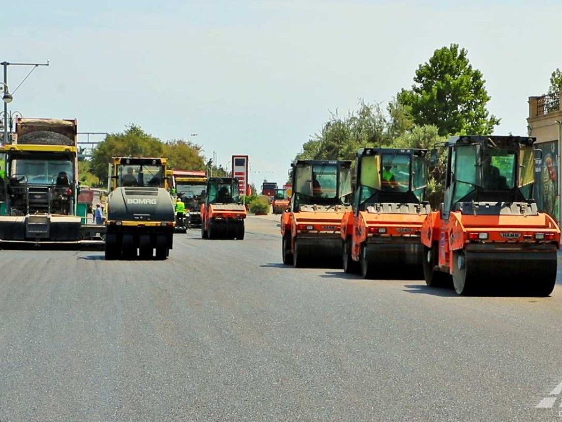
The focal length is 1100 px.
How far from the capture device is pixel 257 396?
891 cm

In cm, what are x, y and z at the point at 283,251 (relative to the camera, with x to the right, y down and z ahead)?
(6, 105, 2832)

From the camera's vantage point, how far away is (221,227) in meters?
48.2

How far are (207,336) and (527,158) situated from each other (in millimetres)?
9148

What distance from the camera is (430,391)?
30.0 feet

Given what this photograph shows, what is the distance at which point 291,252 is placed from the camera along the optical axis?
28117 mm

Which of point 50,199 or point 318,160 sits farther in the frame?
point 50,199

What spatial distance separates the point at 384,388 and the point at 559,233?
32.0ft

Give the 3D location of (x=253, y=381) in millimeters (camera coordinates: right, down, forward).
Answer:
(-243, 1482, 9599)

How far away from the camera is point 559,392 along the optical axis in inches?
359

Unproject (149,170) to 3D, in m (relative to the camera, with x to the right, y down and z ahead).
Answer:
(-4.18, -1.30, 35.00)

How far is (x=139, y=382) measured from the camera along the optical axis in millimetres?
9513

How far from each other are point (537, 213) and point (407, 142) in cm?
6155

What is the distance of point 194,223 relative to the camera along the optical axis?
65.4 metres

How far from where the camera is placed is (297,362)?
10683 mm

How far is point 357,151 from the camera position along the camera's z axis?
25.2 m

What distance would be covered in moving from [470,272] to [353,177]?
322 inches

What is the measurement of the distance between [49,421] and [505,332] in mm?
6738

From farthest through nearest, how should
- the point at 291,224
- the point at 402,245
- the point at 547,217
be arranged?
1. the point at 291,224
2. the point at 402,245
3. the point at 547,217

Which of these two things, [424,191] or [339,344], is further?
[424,191]

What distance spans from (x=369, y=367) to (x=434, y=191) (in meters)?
53.2

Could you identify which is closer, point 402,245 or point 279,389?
point 279,389

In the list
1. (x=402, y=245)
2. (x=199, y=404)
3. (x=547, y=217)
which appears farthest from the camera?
(x=402, y=245)
